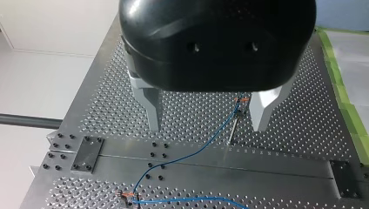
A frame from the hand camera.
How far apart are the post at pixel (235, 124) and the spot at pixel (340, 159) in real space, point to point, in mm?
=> approx 290 millimetres
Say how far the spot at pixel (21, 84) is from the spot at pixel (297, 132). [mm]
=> 1724 millimetres
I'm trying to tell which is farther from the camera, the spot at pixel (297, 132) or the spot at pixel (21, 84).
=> That would be the spot at pixel (21, 84).
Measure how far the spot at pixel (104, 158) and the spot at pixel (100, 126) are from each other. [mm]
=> ~101 millimetres
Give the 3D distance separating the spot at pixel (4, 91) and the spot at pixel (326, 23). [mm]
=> ~1860 millimetres
